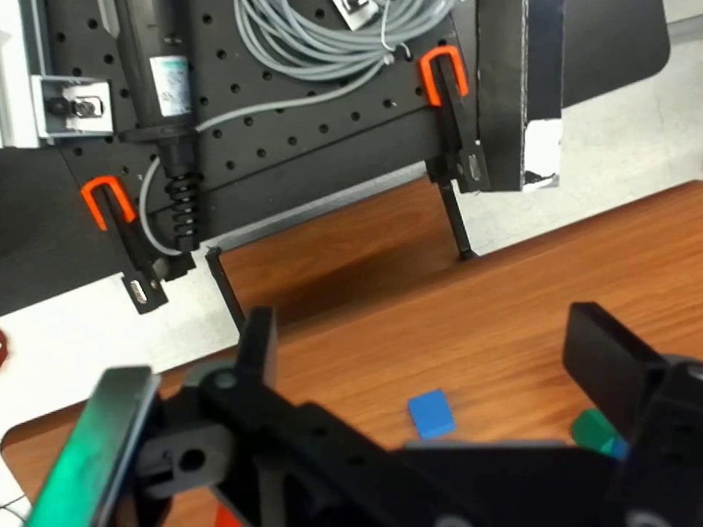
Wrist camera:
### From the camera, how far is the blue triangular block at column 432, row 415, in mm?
434 mm

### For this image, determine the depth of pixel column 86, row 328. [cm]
126.2 cm

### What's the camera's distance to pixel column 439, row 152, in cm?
43.2 cm

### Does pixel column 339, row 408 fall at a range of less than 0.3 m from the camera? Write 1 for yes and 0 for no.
0

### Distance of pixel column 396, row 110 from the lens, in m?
0.415 m

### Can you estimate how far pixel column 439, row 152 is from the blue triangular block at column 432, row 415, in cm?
21.1 cm

